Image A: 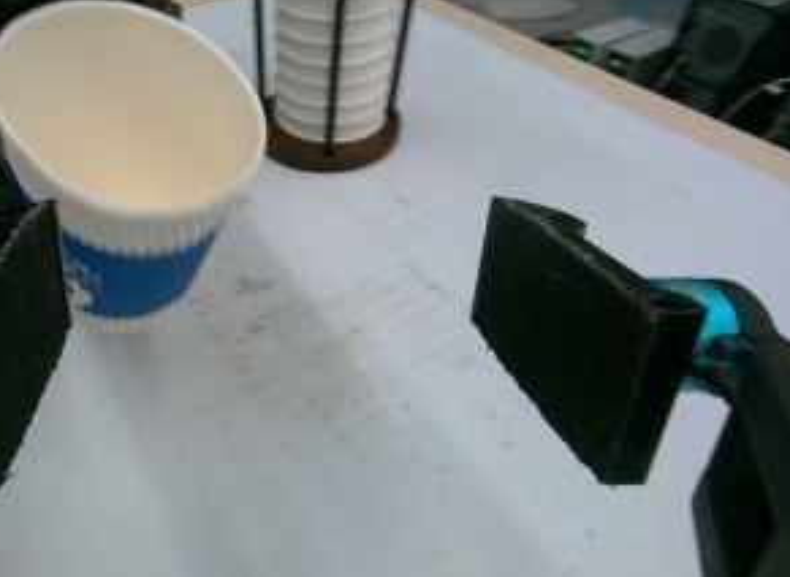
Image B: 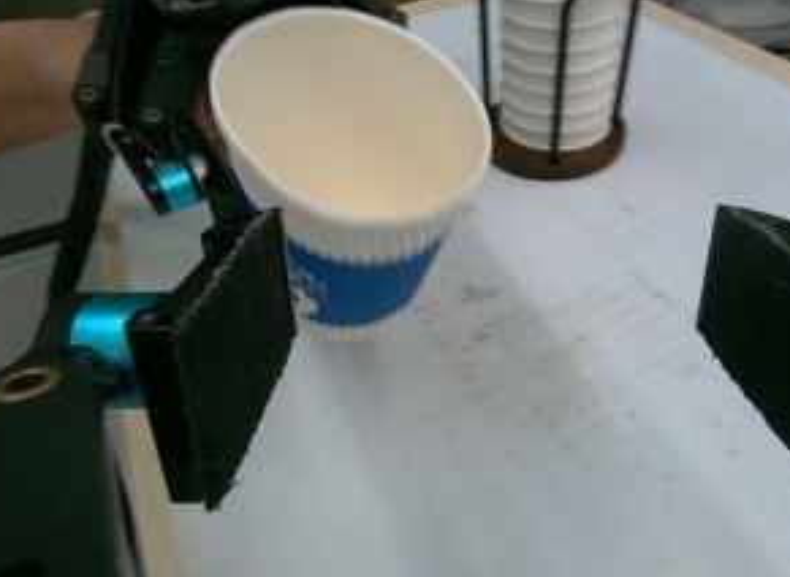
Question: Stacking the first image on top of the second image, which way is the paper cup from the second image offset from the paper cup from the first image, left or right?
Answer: Right.

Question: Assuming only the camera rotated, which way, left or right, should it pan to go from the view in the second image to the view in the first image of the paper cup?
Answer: Right.

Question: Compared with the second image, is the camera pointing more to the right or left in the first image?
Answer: Right.

